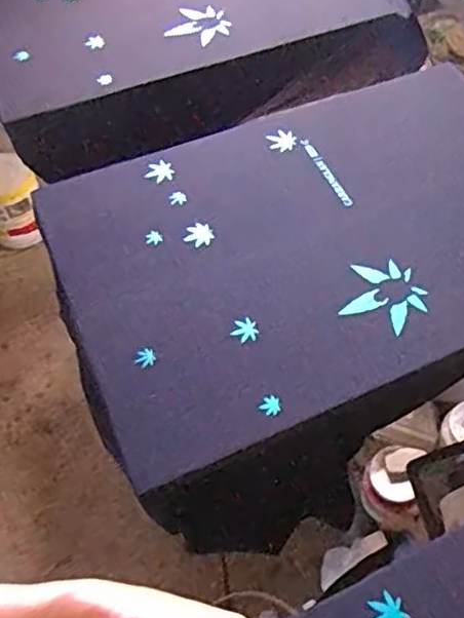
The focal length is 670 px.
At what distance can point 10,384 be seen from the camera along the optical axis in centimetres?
178.2

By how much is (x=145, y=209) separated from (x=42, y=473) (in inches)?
39.05

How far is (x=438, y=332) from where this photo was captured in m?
0.696

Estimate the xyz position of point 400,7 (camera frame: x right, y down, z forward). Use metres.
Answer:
(0.284, -0.505, 1.068)

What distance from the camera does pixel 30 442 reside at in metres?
1.686

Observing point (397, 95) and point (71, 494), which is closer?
point (397, 95)

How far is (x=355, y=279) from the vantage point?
74.4 centimetres

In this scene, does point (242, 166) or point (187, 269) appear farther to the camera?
point (242, 166)

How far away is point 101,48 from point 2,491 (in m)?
1.034

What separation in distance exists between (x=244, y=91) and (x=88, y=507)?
3.079 feet

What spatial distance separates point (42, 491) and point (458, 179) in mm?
1186

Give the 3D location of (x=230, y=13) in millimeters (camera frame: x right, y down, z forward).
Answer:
(0, -478, 1060)

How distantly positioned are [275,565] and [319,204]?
0.710 m

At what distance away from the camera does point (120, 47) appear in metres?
1.032

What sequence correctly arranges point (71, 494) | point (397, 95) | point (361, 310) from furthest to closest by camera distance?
point (71, 494), point (397, 95), point (361, 310)

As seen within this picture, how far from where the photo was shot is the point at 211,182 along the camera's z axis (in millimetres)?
852

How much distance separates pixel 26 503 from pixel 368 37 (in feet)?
3.974

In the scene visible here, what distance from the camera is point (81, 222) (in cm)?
83.3

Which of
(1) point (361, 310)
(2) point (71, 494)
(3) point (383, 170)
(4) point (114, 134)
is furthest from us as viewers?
(2) point (71, 494)

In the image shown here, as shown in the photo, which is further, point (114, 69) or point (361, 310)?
point (114, 69)

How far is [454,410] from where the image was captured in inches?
51.91

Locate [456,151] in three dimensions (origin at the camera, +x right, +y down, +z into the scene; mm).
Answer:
(299, -210, 850)

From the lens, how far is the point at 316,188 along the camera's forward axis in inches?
32.47
